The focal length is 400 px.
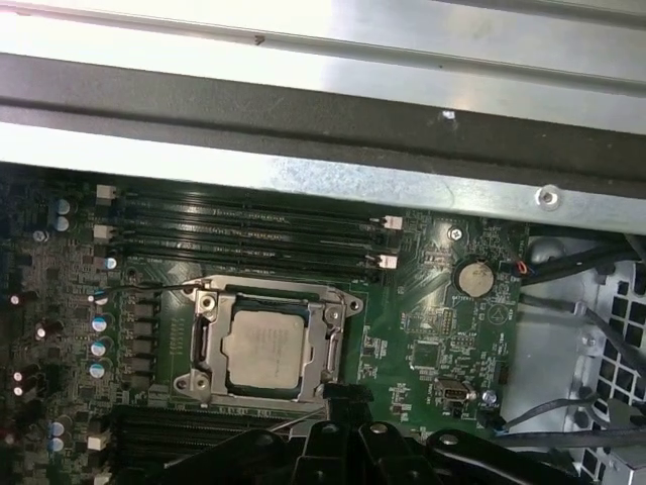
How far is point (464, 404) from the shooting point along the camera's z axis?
0.792 ft

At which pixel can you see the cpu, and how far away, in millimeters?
(264, 349), 224 millimeters

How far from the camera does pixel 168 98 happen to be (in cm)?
7.1

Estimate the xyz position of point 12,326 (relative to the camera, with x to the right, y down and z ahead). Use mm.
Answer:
(-174, 45, 222)

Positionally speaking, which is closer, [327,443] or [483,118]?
[483,118]

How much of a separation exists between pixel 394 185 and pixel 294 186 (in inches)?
0.74

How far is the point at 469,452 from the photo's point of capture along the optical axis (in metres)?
0.103

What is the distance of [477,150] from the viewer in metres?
0.074

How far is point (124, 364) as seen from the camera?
229 millimetres

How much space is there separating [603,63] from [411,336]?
0.203 meters

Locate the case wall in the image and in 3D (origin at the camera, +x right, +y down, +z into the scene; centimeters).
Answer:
[324,152], at (0.0, -1.8, 7.4)

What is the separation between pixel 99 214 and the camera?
0.678 feet

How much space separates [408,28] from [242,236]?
159 millimetres

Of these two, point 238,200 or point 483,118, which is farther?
point 238,200

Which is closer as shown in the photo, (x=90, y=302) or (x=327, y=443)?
(x=327, y=443)

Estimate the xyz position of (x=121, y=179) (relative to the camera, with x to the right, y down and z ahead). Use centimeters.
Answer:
(-11.0, -3.7, 21.6)

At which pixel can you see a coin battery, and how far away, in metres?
[471, 276], 0.227 metres

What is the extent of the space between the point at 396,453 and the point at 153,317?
17.1 centimetres

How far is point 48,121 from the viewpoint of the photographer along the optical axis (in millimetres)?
71

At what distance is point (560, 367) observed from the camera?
0.257 m
